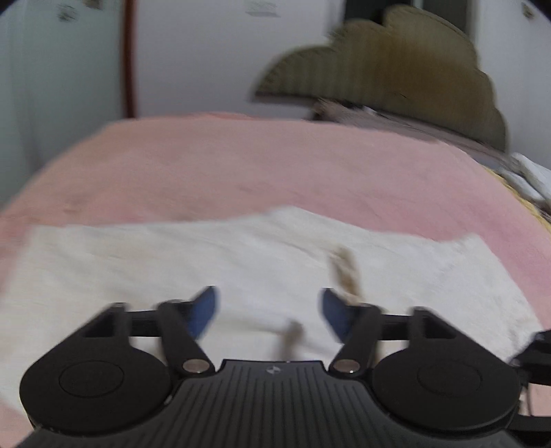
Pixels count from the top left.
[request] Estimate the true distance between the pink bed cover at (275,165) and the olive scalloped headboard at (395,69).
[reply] 54 inches
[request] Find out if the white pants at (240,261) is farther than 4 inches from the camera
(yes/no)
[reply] Yes
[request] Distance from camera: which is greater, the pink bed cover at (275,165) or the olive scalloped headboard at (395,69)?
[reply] The olive scalloped headboard
